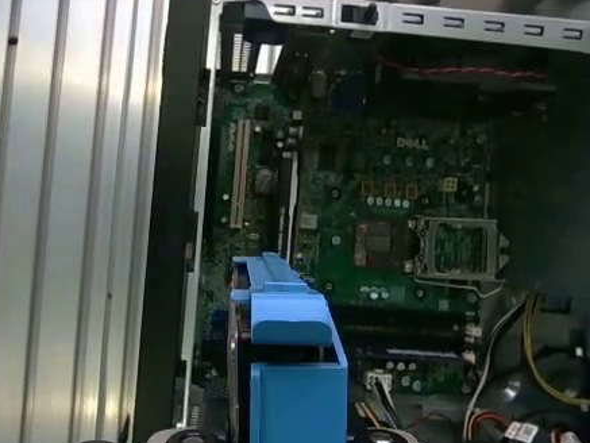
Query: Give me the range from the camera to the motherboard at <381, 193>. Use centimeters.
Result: Approx. 44.3 centimeters.
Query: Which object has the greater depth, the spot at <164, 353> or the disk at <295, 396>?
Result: The spot at <164, 353>.
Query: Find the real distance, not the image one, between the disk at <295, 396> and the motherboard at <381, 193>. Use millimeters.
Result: Approx. 341 millimeters.
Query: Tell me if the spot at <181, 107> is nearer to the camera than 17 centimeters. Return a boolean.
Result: False
